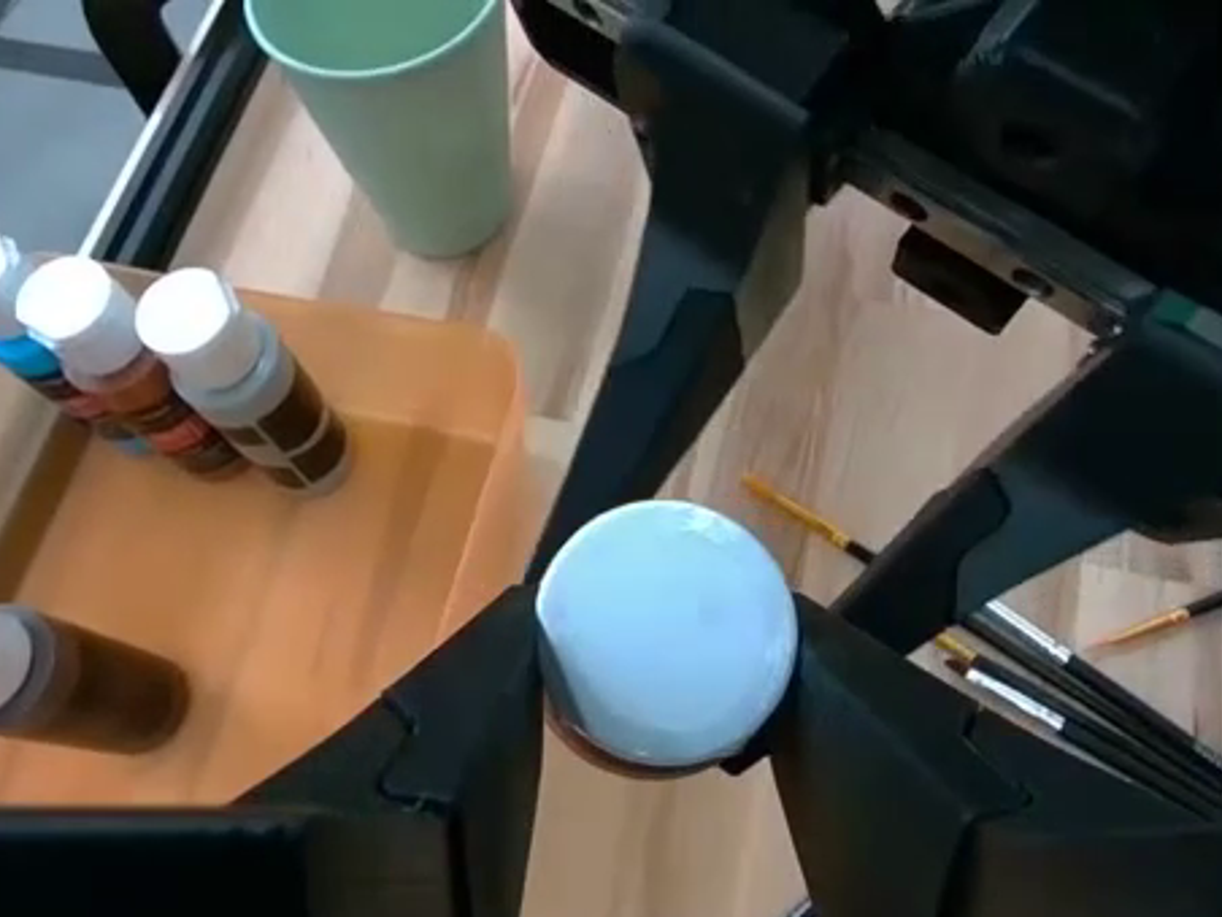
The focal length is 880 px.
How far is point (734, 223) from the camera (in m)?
0.111
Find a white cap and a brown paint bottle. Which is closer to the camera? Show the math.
White cap: pixel (666, 609), depth ≈ 8.8 cm
Brown paint bottle: pixel (71, 301), depth ≈ 23.7 cm
Compare the depths: 8.8 < 23.7
Answer: white cap
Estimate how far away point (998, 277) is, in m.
0.124
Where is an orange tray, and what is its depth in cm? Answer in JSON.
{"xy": [293, 593], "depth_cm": 30.7}
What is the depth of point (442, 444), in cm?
32.4
